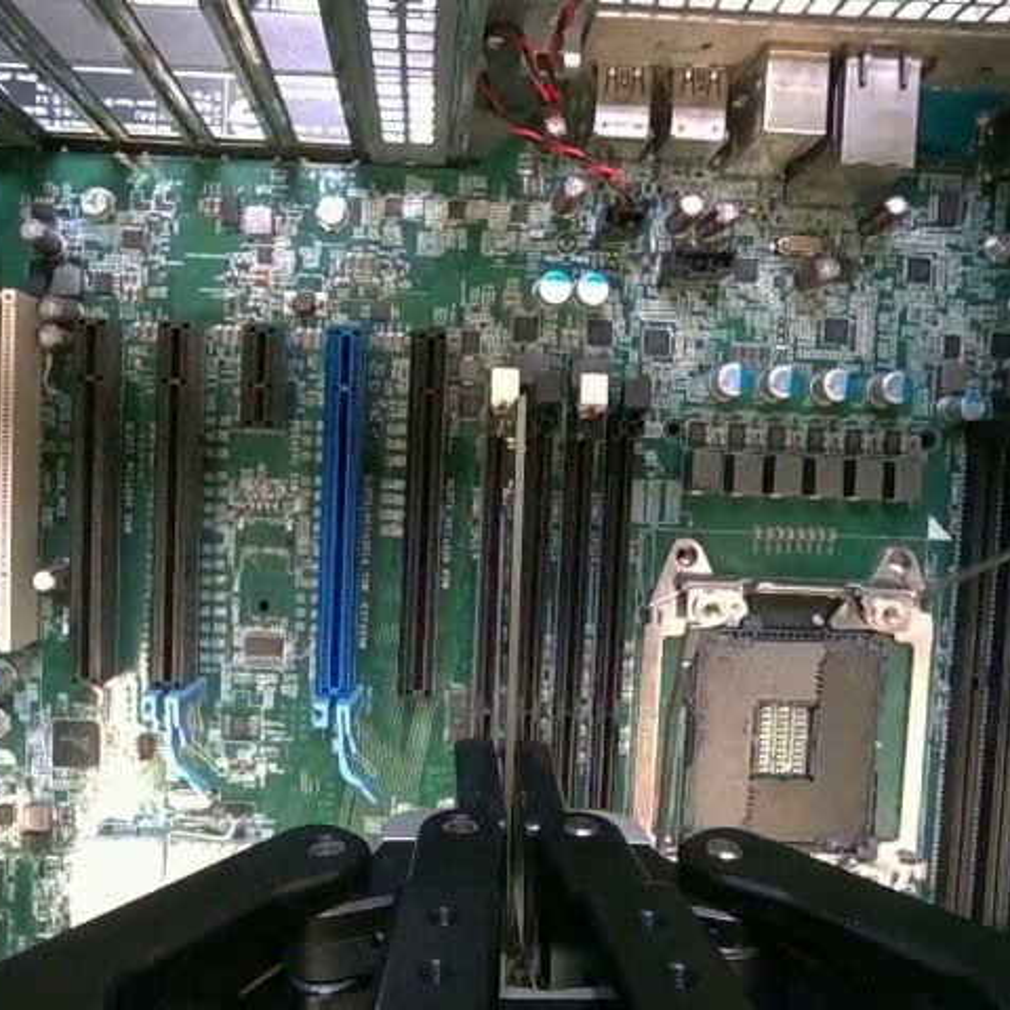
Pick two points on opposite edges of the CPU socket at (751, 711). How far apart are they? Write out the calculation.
True size ~ 7.8 cm
Endpoints: (635, 707), (929, 718)
Apparent size = sqrt((929 - 635)**2 + (718 - 707)**2) = 294 px
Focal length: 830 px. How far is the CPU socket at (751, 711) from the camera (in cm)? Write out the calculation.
Depth = focal length * true size / apparent size = 830 * 7.8 / 294 = 22.0 cm
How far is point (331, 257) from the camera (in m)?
0.208
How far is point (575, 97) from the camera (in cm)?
19.8
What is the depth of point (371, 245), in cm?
20.8
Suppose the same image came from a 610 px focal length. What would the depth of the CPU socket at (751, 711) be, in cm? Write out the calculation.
Depth = focal length * true size / apparent size = 610 * 7.8 / 294 = 16.2 cm
